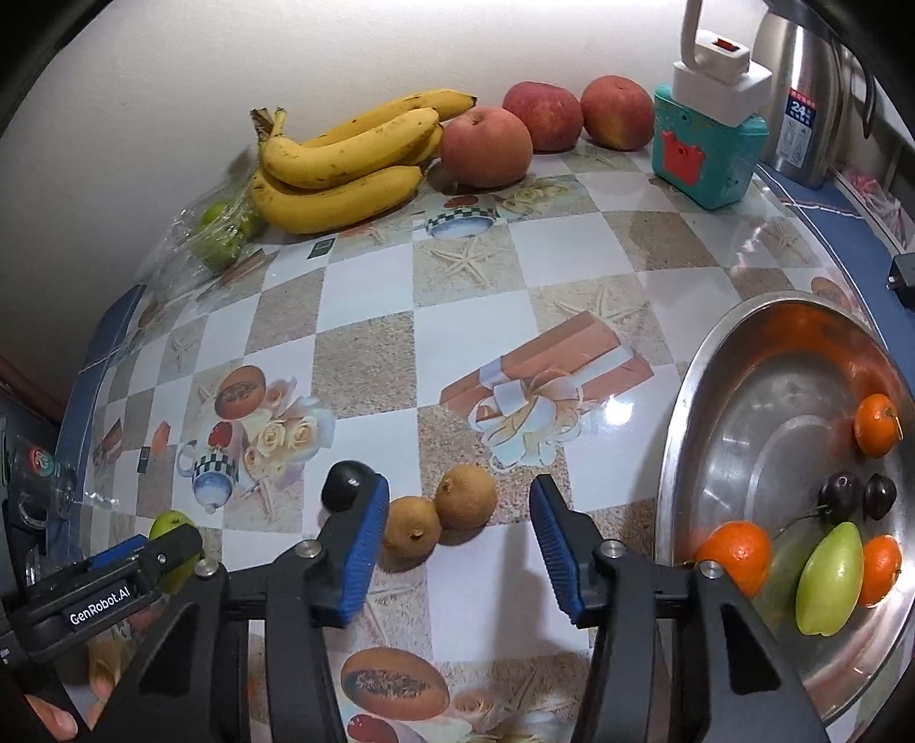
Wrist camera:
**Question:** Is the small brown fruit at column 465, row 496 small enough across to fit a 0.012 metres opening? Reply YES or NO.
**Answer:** NO.

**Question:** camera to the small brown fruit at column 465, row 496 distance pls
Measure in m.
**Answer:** Looks like 0.129 metres.

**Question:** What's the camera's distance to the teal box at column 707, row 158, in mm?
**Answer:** About 157 millimetres from the camera.

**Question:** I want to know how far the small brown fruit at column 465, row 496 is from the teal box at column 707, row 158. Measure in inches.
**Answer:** Around 10.7 inches, point to point.

